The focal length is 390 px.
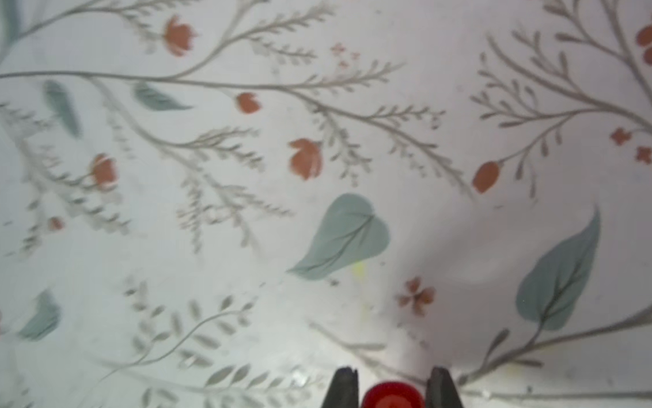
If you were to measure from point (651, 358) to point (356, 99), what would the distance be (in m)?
0.099

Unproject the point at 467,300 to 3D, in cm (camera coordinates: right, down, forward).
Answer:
(4.0, 2.5, 10.4)

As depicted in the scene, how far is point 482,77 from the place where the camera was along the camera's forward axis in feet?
0.303

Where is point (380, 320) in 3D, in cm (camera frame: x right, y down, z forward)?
(1.7, 3.2, 11.6)

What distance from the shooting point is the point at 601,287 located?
0.292 feet

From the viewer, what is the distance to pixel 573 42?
0.269 feet

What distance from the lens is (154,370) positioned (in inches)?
6.13

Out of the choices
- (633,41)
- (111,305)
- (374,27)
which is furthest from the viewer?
(111,305)

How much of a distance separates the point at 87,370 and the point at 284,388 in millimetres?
84

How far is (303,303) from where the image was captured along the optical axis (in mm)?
126

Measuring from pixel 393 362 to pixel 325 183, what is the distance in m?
0.054

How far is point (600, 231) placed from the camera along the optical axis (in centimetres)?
8.7

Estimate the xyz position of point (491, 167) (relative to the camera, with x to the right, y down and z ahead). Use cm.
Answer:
(4.4, -0.9, 9.5)

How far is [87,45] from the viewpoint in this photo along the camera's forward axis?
0.144 m

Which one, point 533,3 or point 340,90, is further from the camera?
point 340,90

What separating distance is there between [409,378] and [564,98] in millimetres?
85

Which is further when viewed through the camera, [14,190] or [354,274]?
[14,190]

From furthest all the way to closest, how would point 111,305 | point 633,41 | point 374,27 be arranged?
point 111,305 > point 374,27 > point 633,41

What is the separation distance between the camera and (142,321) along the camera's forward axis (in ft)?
0.506

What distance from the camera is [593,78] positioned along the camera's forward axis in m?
0.082

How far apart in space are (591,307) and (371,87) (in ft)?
0.261

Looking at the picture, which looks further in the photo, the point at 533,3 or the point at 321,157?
the point at 321,157

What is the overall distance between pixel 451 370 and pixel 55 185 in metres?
0.151
